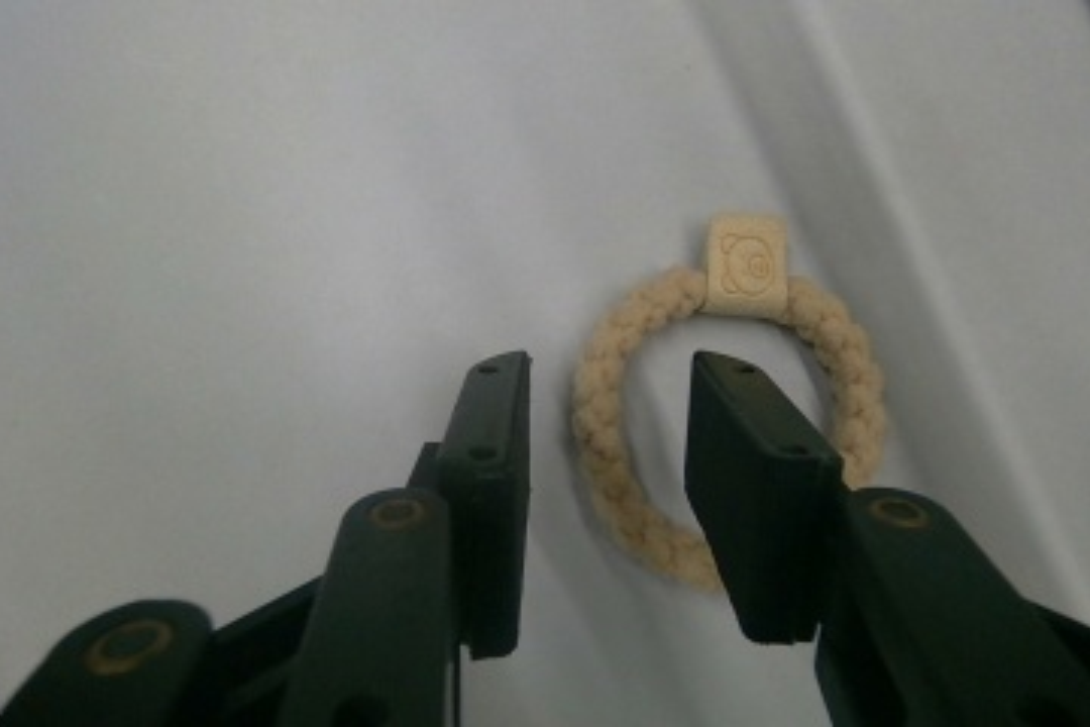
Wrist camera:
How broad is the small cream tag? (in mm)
14 millimeters.
